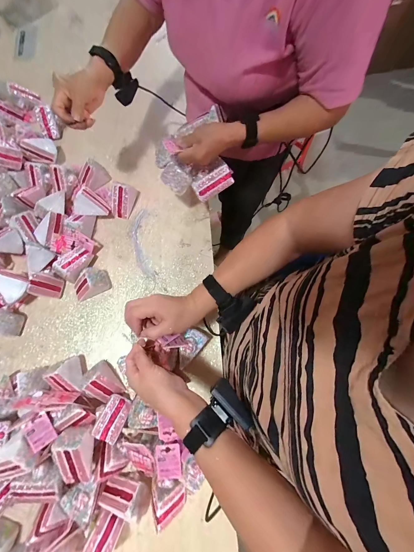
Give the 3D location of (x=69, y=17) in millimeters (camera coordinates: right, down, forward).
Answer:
(-485, -894, 777)

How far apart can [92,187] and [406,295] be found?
69.1 centimetres

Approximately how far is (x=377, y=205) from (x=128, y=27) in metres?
0.659

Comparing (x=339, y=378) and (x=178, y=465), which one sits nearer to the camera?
(x=339, y=378)

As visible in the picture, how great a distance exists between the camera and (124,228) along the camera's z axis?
63.8 cm

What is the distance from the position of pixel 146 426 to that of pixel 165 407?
20.4 centimetres

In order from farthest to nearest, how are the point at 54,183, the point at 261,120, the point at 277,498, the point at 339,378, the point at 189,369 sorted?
the point at 54,183, the point at 189,369, the point at 261,120, the point at 277,498, the point at 339,378

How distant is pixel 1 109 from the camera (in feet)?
2.164

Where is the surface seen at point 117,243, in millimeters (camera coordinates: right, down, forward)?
(-248, -87, 630)

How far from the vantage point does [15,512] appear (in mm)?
473

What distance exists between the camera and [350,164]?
4.822 feet

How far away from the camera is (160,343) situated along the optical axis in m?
0.443

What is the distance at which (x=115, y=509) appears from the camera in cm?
44.7

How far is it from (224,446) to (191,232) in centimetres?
46.6

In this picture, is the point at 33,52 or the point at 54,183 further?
the point at 33,52

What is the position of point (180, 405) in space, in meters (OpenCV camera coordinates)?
(-0.041, 0.179, 0.335)

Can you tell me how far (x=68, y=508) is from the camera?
0.434m

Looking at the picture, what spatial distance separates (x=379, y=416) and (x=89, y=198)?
0.654 meters

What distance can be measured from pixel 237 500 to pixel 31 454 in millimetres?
392

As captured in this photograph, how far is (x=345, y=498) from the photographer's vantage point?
182mm

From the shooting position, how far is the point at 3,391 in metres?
0.471

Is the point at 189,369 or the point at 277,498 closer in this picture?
the point at 277,498

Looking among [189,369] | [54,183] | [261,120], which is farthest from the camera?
[54,183]
